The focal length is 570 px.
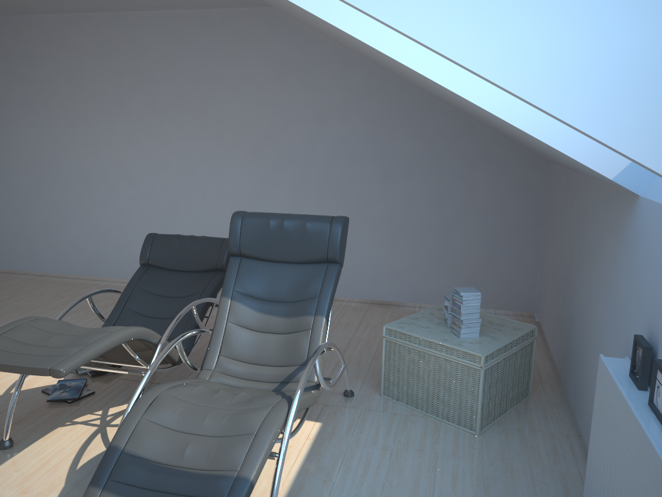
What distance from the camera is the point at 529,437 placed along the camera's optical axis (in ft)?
11.2

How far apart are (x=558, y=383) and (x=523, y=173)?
2098mm

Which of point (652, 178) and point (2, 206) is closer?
point (652, 178)

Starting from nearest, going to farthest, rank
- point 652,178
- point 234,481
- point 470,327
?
point 234,481, point 652,178, point 470,327

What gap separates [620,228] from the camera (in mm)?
2843

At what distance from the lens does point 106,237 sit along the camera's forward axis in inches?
258

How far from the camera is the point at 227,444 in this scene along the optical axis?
238cm

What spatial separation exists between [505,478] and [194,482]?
1.66m

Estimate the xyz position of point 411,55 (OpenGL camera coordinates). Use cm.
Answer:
(37, 90, -267)

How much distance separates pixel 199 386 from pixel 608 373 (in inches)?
74.2

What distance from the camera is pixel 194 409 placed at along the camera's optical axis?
102 inches

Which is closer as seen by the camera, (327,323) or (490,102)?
(490,102)

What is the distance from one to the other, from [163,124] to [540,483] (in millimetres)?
4970

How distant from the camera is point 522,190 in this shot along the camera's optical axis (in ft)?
17.8

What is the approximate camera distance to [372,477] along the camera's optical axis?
2.98 meters

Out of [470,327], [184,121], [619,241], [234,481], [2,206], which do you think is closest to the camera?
[234,481]

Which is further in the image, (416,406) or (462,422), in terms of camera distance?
(416,406)

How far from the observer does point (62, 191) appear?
259 inches

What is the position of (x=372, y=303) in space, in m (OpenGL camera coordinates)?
(0.44, -0.57, -5.98)

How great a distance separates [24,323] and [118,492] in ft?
4.40

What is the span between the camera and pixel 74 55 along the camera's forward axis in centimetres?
621

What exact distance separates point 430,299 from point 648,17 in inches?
186

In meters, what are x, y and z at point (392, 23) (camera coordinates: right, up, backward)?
(0.14, 0.53, -1.35)
